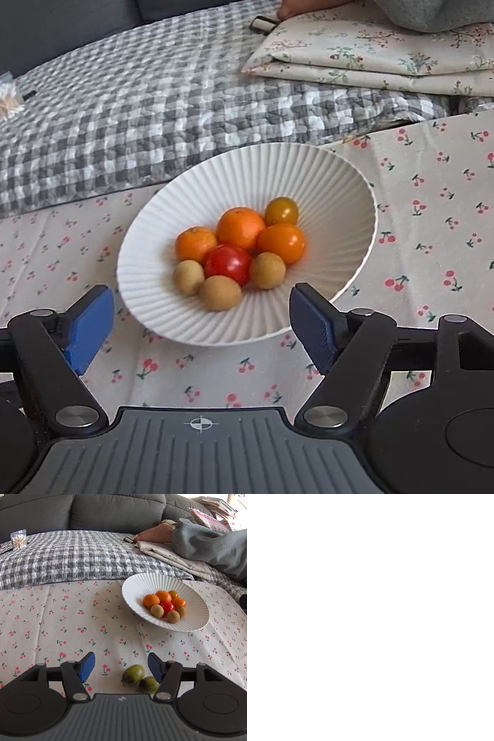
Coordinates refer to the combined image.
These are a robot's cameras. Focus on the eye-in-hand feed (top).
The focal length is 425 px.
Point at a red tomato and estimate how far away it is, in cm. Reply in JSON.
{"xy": [228, 263], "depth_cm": 31.7}
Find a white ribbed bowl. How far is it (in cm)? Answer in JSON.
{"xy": [338, 189], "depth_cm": 33.6}
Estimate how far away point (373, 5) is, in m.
0.53
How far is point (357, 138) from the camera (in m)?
0.39
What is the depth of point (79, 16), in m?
0.93
